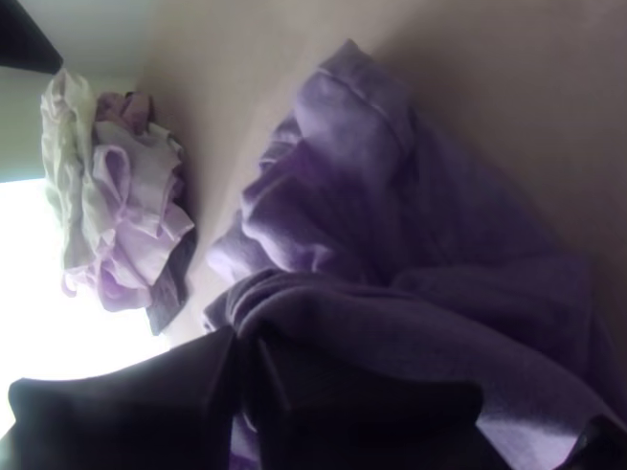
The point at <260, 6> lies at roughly 22.3cm from the camera.
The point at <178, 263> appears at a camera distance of 35.5cm.
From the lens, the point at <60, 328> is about 46.7cm away.
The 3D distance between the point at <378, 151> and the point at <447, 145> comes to 3.8cm.
